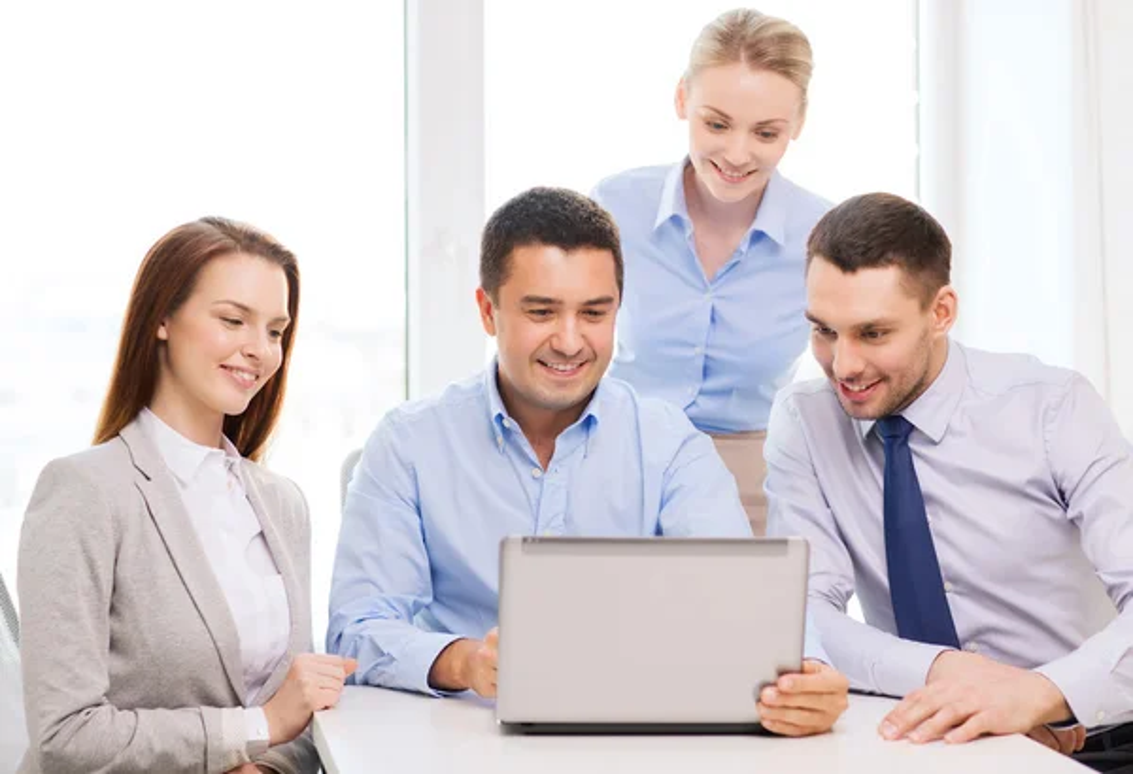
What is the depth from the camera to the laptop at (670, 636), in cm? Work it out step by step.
Edges: (498, 636), (805, 636)
True span parallel to the image plane ~ 28.2 cm
Span in pixels = 805 - 498 = 307 px
Focal length ~ 3200 px
Depth = focal length * true span / span in pixels = 3200 * 28.2 / 307 = 293.9 cm
